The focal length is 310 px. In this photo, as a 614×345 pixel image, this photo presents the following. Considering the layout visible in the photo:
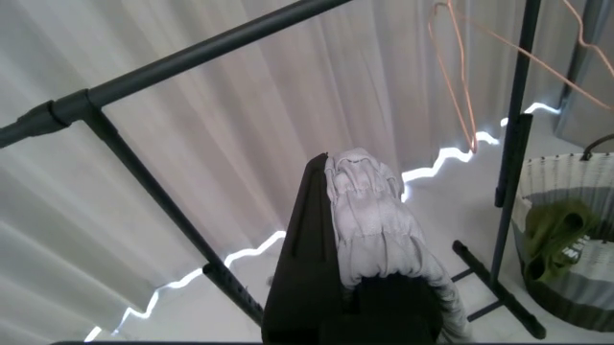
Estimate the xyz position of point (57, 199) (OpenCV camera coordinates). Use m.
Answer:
(-0.864, 0.084, 1.106)

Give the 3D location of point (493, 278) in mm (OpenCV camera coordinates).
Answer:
(676, 360, 1091)

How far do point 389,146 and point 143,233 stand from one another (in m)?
1.14

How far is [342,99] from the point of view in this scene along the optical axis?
1.25 meters

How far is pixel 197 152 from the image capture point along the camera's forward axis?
1173mm

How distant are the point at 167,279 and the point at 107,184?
1.963 feet

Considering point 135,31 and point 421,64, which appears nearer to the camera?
point 135,31

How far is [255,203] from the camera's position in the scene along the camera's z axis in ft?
4.62

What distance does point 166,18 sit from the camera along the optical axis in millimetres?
890

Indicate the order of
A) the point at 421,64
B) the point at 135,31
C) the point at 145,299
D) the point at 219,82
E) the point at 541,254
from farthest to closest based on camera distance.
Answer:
the point at 145,299
the point at 421,64
the point at 219,82
the point at 135,31
the point at 541,254

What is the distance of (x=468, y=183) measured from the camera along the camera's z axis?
59.39 inches

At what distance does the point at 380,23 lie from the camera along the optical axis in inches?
43.90

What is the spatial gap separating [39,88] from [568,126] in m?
2.15

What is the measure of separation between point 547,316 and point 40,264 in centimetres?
182.7

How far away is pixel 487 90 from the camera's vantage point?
147.1cm

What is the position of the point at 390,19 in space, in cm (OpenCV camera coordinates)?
(32.3, -56.5, 112.1)

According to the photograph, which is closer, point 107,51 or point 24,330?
point 107,51

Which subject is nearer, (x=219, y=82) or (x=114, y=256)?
(x=219, y=82)

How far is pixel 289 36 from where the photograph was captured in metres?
1.03

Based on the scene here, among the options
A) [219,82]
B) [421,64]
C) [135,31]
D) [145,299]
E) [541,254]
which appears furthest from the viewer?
[145,299]

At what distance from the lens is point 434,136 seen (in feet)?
5.06

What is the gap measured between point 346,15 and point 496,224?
3.429 ft

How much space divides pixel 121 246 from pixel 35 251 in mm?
277
